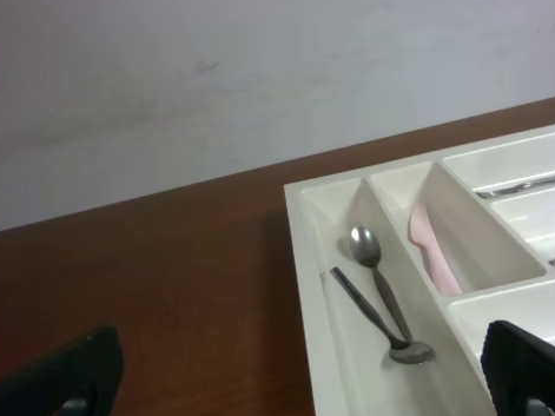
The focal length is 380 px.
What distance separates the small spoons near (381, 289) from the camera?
33.6cm

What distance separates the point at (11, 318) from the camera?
44.1cm

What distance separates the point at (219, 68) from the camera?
56.5cm

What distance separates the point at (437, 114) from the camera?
61.9cm

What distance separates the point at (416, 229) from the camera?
39.2cm

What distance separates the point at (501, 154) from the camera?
41.6cm

